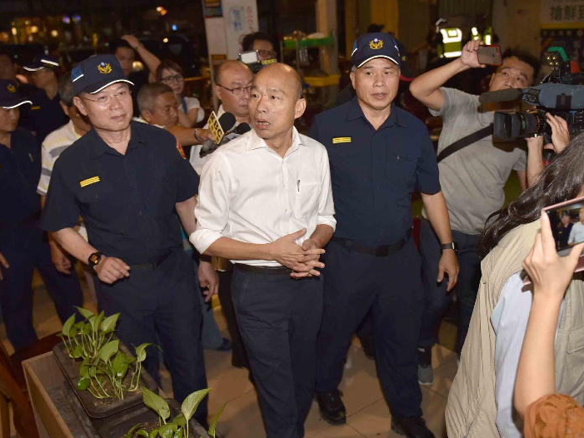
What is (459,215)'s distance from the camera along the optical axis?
2.91 meters

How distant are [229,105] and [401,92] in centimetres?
379

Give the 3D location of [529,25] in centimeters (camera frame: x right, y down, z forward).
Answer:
(621, -507, 1436)

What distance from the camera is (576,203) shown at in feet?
3.42

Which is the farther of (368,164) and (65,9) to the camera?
(65,9)

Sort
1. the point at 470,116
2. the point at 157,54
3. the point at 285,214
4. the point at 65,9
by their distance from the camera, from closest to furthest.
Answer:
the point at 285,214, the point at 470,116, the point at 157,54, the point at 65,9

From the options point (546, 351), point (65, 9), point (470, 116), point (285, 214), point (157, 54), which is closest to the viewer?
point (546, 351)

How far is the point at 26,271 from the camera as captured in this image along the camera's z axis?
131 inches

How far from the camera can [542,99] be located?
2324 mm

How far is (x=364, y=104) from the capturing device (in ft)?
8.04

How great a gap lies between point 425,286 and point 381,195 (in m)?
0.88

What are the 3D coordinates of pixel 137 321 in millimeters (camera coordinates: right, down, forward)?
(-669, 442, 2417)

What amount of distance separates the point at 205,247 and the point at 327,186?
1.87 feet

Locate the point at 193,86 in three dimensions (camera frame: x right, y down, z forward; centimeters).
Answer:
(-215, -291, 1208)

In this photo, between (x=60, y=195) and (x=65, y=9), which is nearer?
(x=60, y=195)

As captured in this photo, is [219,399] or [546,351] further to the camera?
[219,399]

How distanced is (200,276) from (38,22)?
607 inches

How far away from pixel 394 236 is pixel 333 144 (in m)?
0.48

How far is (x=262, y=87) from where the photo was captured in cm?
207

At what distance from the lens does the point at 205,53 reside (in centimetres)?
1596

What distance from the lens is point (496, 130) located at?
243cm

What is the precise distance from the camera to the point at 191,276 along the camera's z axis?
2.54m

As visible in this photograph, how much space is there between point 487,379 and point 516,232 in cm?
38
